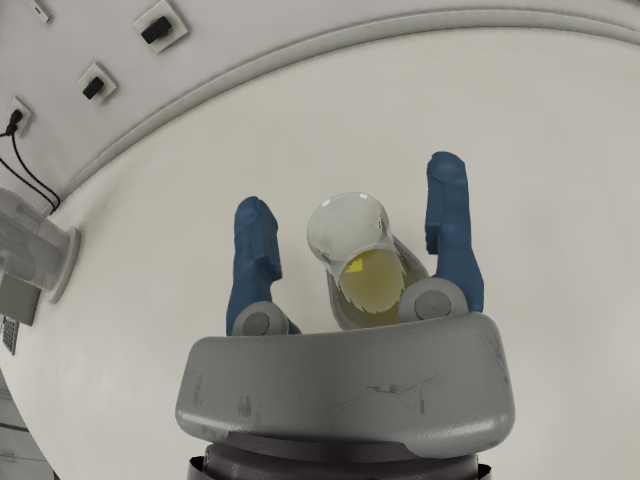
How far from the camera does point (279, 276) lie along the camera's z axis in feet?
0.351

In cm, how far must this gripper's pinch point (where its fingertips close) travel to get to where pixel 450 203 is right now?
5.0

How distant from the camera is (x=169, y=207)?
332 mm

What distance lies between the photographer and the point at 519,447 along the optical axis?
0.101m

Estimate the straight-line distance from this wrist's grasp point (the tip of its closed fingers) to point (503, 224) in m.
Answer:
0.139

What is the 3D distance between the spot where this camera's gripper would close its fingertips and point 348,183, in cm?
12.5

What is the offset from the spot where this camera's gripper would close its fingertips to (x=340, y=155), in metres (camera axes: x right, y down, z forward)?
(0.009, -0.062, 0.140)

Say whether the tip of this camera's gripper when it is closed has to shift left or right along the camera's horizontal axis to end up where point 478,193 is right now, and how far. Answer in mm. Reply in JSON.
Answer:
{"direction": "right", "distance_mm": 117}

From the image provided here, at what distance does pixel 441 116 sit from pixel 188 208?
314 millimetres

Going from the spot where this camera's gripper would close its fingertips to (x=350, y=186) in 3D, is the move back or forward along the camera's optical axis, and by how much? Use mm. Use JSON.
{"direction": "forward", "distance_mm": 118}

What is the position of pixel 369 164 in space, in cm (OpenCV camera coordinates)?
(4.6, -7.1, 24.3)

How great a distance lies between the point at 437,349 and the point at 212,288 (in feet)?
0.773

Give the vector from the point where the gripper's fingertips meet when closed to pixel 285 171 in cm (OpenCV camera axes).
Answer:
(-4.8, -5.0, 15.7)

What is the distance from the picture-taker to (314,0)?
31.4 cm

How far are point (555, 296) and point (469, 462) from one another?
0.568 ft

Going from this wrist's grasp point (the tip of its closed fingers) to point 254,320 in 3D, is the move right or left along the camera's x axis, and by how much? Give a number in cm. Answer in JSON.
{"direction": "left", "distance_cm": 3.1}

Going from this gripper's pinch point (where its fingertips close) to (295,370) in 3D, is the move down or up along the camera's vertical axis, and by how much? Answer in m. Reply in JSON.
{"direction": "down", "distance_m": 0.047}

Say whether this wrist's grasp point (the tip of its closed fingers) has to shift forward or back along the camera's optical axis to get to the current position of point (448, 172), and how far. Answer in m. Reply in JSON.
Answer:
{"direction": "back", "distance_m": 0.029}

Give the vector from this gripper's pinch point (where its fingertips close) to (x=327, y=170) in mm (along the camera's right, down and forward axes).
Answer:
(-5, -46, 137)

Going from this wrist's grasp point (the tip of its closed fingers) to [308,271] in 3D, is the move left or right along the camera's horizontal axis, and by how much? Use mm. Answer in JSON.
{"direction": "left", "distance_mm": 21}
